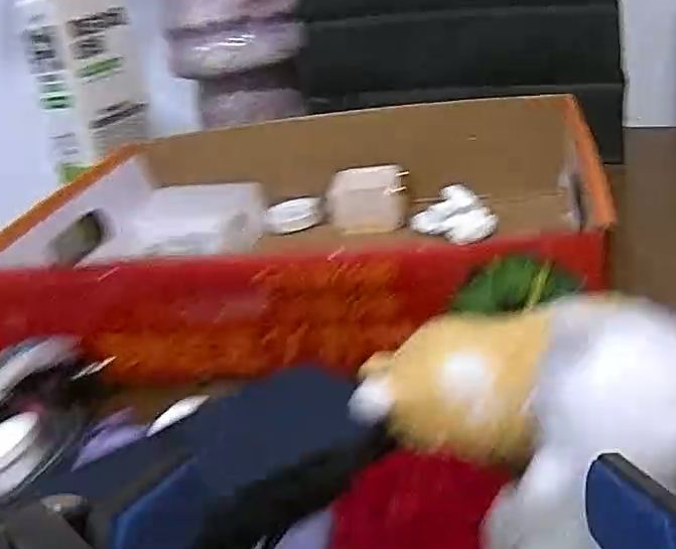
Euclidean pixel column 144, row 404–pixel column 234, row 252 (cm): 14.5
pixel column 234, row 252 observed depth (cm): 47.0
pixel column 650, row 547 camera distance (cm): 9.9
